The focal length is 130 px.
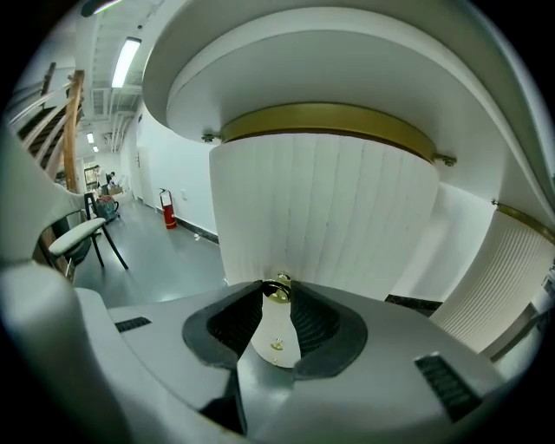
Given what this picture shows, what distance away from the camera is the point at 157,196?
158.6 centimetres

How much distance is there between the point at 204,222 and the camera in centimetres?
112.9

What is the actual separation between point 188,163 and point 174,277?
3.042 ft

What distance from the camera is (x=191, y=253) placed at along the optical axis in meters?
0.970

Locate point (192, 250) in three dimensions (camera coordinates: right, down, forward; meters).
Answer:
(-0.749, 0.268, 1.015)

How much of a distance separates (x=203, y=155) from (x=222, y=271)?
0.862 meters

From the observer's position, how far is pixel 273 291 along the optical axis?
0.106 meters

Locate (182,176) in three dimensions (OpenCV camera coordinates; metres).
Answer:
(-0.919, -0.416, 1.074)

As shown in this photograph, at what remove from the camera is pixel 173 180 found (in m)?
1.193

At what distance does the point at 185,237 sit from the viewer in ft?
3.902

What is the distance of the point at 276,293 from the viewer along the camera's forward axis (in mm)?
106

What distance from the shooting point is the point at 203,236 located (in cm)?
119.6

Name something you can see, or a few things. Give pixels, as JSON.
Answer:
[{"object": "curved white drawer", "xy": [321, 216]}, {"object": "tabletop", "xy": [347, 43]}]
